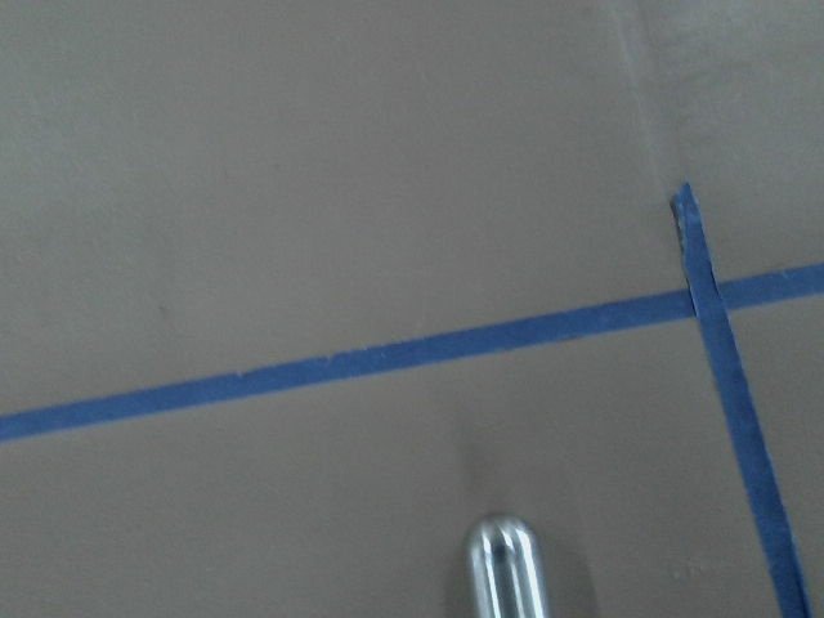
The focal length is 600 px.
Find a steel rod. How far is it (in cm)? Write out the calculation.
Pixel: (505, 573)
Opposite edges: (469, 573), (541, 564)
Span in pixels = sqrt((541 - 469)^2 + (573 - 564)^2) = 73 px
True span: about 2.3 cm
Depth = focal length * true span / span in pixels = 600 * 2.3 / 73 = 18.9 cm
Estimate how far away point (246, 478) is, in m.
0.21
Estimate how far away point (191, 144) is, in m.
0.24
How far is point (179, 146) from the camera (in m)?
0.25
